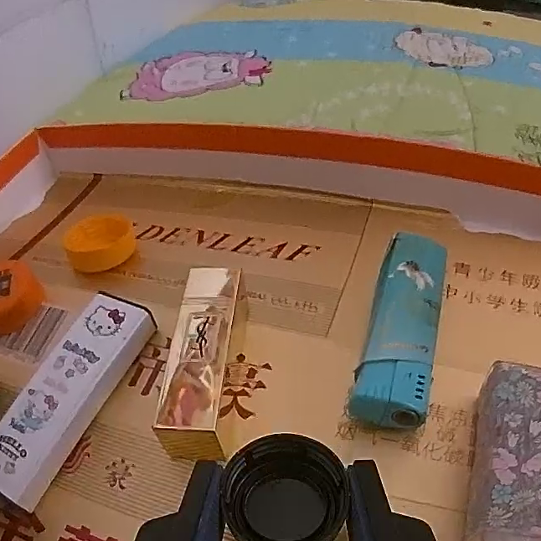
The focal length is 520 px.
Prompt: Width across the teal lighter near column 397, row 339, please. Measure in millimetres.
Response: about 22 mm

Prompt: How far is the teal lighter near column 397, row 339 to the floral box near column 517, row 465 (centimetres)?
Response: about 5.3 cm

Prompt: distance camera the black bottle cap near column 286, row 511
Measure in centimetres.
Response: about 12.2 cm

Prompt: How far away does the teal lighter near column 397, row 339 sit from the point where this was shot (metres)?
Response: about 0.154 m

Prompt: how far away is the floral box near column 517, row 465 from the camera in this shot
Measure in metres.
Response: about 0.119 m

